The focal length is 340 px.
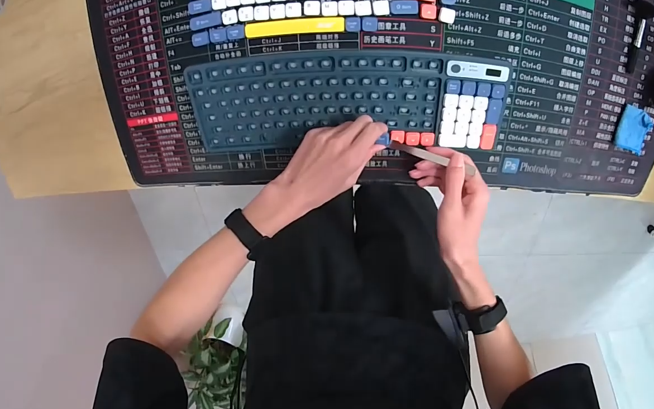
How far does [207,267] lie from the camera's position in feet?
1.20

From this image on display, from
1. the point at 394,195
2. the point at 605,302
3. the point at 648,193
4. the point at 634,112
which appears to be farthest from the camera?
the point at 605,302

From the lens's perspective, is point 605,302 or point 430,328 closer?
point 430,328

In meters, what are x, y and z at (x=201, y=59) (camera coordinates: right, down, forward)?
(-0.161, -0.187, 0.389)

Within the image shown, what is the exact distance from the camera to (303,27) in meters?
0.35

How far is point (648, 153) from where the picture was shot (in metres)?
0.37

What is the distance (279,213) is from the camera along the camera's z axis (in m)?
0.39

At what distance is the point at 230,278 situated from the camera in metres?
0.38

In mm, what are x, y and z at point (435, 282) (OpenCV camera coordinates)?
(174, 123, 519)

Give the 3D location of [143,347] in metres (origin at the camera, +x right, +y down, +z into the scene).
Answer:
(-0.199, 0.147, 0.305)

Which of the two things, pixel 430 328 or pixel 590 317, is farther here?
pixel 590 317

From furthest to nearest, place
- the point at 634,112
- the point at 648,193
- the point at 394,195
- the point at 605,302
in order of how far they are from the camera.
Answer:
the point at 605,302 > the point at 394,195 > the point at 648,193 > the point at 634,112

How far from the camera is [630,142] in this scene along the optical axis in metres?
0.37

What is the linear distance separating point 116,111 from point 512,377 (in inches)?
26.31

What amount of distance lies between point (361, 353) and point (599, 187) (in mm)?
467

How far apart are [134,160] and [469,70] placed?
0.51 m

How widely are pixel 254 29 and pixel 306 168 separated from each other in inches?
7.09

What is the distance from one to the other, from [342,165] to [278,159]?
134 mm

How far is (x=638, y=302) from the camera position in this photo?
1.40 m

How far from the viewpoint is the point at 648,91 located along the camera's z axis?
1.045 ft

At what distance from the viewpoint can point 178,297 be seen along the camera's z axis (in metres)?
0.34

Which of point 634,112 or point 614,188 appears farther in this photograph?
point 614,188

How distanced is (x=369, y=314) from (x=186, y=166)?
351mm
